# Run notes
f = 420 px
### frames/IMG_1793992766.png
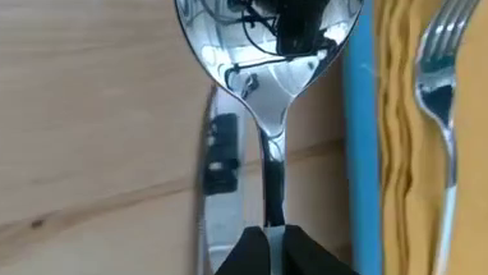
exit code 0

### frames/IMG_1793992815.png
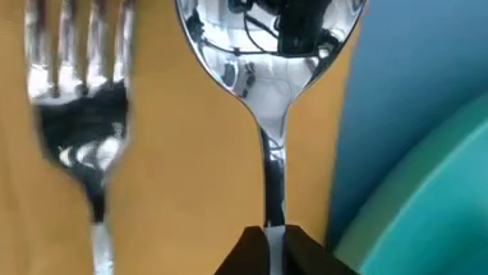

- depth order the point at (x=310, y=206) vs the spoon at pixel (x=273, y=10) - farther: the point at (x=310, y=206)
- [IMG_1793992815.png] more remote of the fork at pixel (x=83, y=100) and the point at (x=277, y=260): the fork at pixel (x=83, y=100)
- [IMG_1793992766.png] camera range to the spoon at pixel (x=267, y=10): 9.5 centimetres
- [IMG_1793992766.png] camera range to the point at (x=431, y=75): 16.5 centimetres
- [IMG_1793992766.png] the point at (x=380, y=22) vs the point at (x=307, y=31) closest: the point at (x=307, y=31)
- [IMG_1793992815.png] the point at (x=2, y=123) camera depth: 10.7 centimetres
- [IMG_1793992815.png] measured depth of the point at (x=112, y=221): 13.2 centimetres
